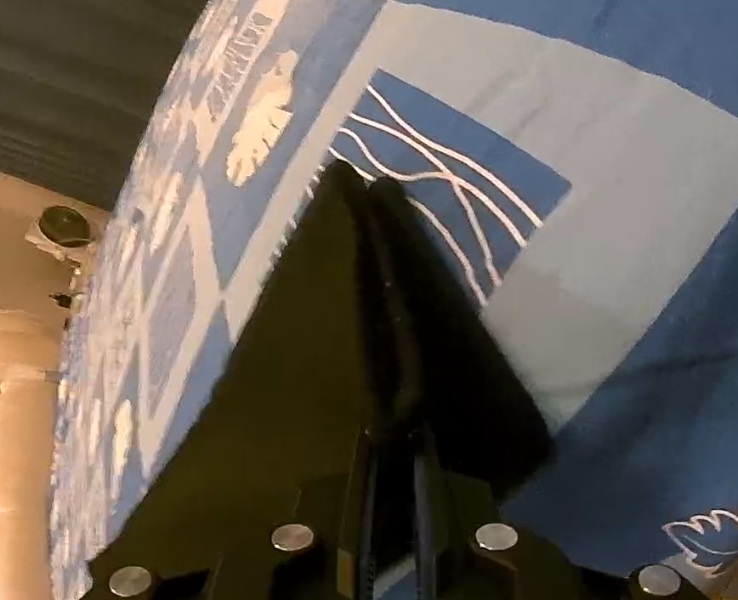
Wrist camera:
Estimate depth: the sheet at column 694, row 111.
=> ~11.5 cm.
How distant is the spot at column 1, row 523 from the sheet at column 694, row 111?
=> ~179.4 cm.
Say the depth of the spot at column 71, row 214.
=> ~273.5 cm.
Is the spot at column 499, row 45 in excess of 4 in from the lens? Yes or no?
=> Yes.
